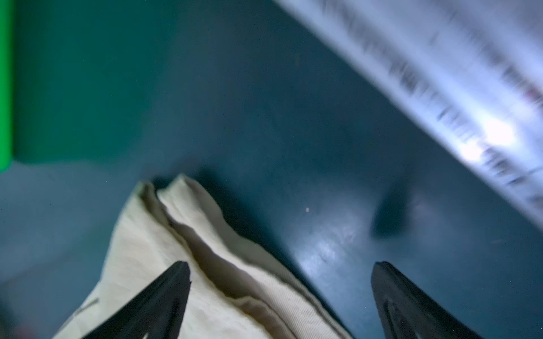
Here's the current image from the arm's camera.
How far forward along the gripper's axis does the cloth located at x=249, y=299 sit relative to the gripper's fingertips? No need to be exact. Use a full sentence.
The forward offset of the cloth located at x=249, y=299 from the gripper's fingertips along the approach axis is 2 centimetres.

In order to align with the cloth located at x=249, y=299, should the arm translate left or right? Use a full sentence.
For alignment with the cloth located at x=249, y=299, the direction of travel is left.

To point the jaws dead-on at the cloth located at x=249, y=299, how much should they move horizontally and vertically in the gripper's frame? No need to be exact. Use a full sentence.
The alignment correction needed for the cloth located at x=249, y=299 in the gripper's own frame is 2 centimetres left and 6 centimetres down.

